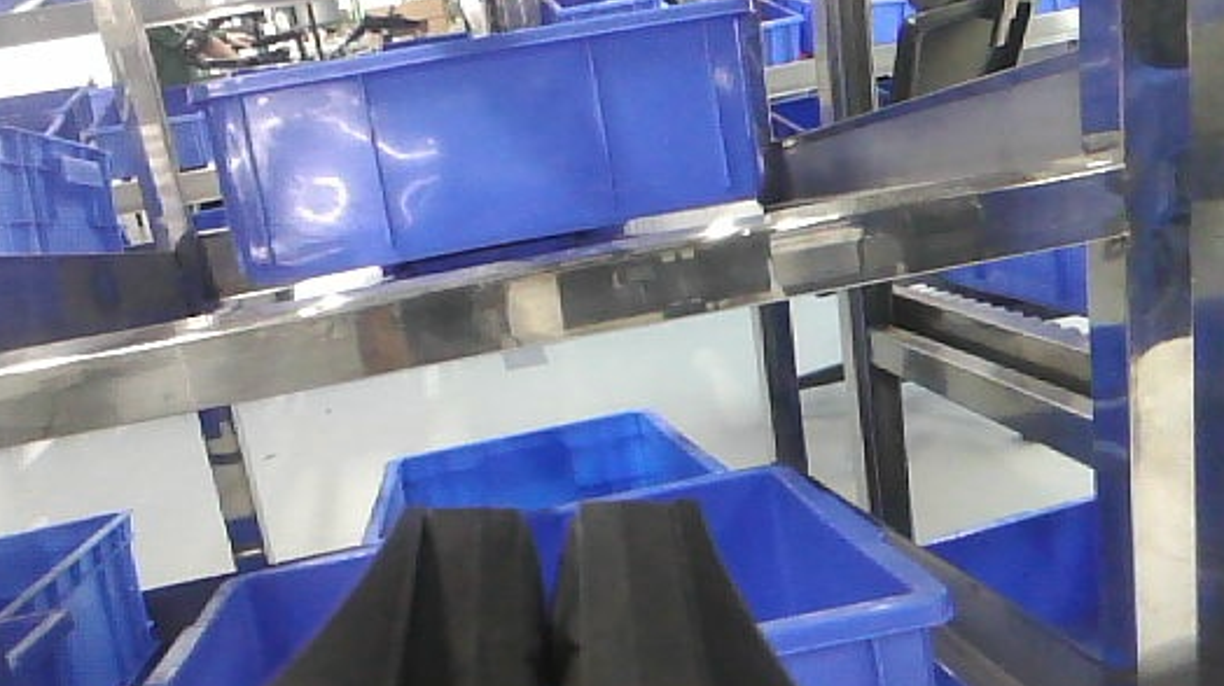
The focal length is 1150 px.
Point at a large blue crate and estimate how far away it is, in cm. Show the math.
Pixel: (426, 152)
Opposite edges: (223, 184), (751, 100)
Span in pixels = sqrt((751 - 223)**2 + (184 - 100)**2) = 535 px
Physical span ~ 43.4 cm
Depth = focal length * physical span / span in pixels = 1150 * 43.4 / 535 = 93.3 cm
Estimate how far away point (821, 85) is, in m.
1.16
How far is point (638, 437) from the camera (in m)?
1.34
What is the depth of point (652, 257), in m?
0.56
